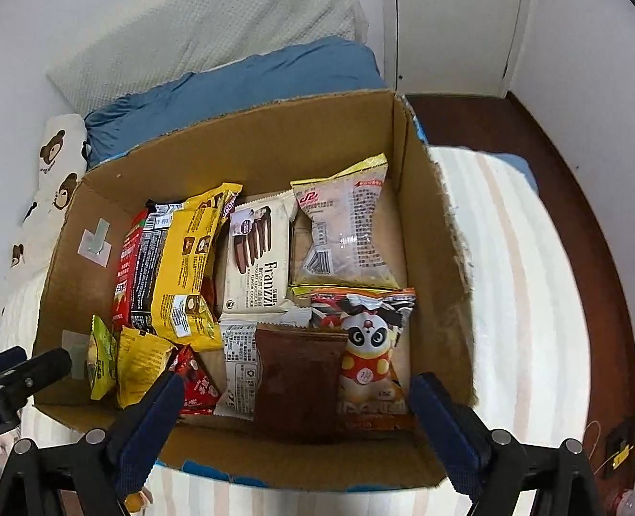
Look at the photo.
Prompt: Of the brown pouch at (x=299, y=382) and the spot at (x=275, y=294), which sits deeper in the scene?
Response: the spot at (x=275, y=294)

Prompt: The panda packet at (x=370, y=353) further away than the spot at (x=313, y=477)?
Response: yes

Prompt: Order the spot at (x=445, y=66) and the spot at (x=134, y=400) by distance to the camera: which is closest?
Response: the spot at (x=134, y=400)

Prompt: From this vantage point, how far off is the spot at (x=347, y=443)?
Response: ~17.7cm

Prompt: Please tell me the depth of the cardboard box at (x=251, y=129) as seen from the camera.
Response: ~22.0cm

Prompt: What's the 3D distance the cardboard box at (x=251, y=129) to the brown pouch at (x=299, y=382)?
Response: ~19.4cm

